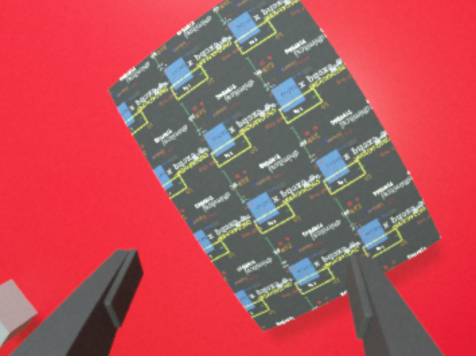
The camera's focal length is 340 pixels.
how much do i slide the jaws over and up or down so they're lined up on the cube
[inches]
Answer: left 9.9 in / down 6.3 in
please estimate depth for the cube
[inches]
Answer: 9.6 in
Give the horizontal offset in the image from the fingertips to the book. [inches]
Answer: right 0.4 in
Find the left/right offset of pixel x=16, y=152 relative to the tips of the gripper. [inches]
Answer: left 8.8 in
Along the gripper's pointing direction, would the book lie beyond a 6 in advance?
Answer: no
